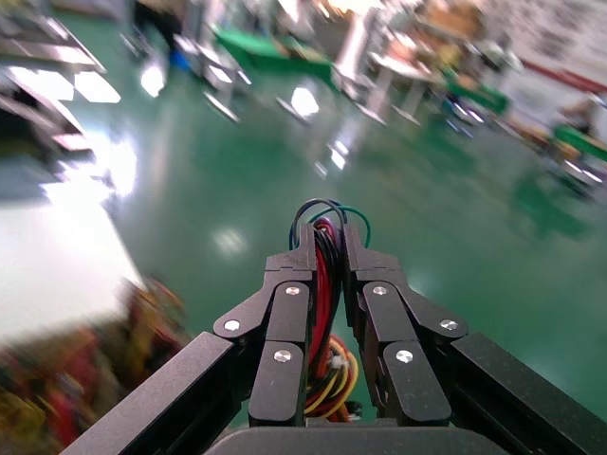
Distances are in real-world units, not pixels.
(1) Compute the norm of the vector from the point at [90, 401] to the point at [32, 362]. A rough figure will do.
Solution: Approximately 3 inches.
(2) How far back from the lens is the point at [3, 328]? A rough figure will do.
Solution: Its depth is about 29 inches.
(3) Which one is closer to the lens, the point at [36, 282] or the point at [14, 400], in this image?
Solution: Looks like the point at [14, 400].
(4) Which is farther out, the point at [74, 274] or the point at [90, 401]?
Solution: The point at [74, 274] sits farther back.
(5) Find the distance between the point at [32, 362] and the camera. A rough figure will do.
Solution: I'd estimate 17 inches.
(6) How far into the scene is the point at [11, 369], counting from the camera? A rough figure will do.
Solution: Maybe 16 inches.
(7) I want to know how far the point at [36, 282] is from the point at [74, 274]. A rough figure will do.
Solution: Best guess: 3 inches.
